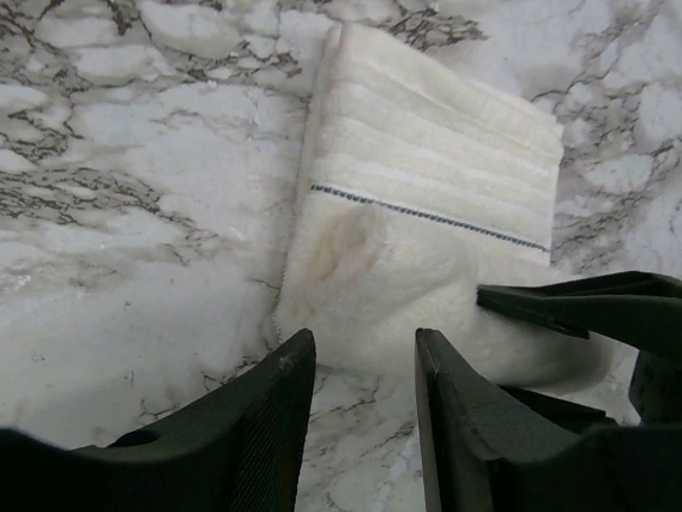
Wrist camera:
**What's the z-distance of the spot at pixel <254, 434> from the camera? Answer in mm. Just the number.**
84

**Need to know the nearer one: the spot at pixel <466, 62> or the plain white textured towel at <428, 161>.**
plain white textured towel at <428, 161>

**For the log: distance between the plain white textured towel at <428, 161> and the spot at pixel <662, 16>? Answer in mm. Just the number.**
280

